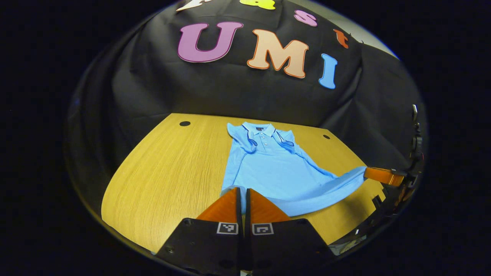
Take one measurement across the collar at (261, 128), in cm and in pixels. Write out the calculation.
Real size ~ 14.5 cm
Endpoints: (243, 126), (274, 130)
Size in the image = sqrt((274 - 243)**2 + (130 - 126)**2) = 31 px
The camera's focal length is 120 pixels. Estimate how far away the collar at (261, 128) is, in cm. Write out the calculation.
Distance = focal length * real size / size in the image = 120 * 14.5 / 31 = 56.1 cm
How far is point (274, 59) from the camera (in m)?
0.459
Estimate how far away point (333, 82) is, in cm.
51.3
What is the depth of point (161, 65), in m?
0.383
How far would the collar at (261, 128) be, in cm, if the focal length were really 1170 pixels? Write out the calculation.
Distance = focal length * real size / size in the image = 1170 * 14.5 / 31 = 547.3 cm
